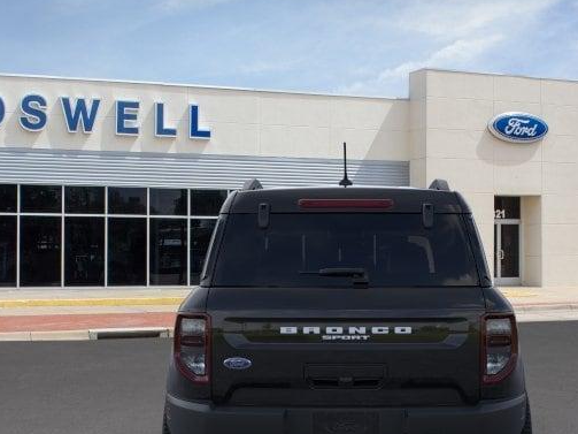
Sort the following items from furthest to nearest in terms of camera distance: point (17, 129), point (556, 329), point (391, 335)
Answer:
point (17, 129), point (556, 329), point (391, 335)

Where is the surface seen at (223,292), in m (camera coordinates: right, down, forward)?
(-0.34, 0.39, 4.65)

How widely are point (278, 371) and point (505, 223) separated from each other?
25.6 m

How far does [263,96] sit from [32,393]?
18405 mm

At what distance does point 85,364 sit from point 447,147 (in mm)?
17899

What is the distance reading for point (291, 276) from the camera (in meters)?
4.76

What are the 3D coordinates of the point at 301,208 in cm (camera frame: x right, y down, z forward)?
(7, -4, 495)

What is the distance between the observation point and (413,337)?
4454mm

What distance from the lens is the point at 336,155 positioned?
27.9 m

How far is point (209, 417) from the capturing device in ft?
14.7

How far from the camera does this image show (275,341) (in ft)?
14.7

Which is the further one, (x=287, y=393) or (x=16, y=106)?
(x=16, y=106)

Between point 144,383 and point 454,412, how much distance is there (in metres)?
6.45

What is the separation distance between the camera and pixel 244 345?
177 inches

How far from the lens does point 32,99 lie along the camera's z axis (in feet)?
83.7

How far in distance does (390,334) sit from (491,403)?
633 mm

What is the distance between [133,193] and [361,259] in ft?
72.9

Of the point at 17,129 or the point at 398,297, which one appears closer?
the point at 398,297

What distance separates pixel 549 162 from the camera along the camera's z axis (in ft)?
94.1

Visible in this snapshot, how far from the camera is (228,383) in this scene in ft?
14.8

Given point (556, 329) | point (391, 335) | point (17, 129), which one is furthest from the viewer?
point (17, 129)

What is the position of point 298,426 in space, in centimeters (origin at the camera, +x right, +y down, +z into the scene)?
(5, 105, 444)

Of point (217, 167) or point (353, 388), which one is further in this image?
point (217, 167)
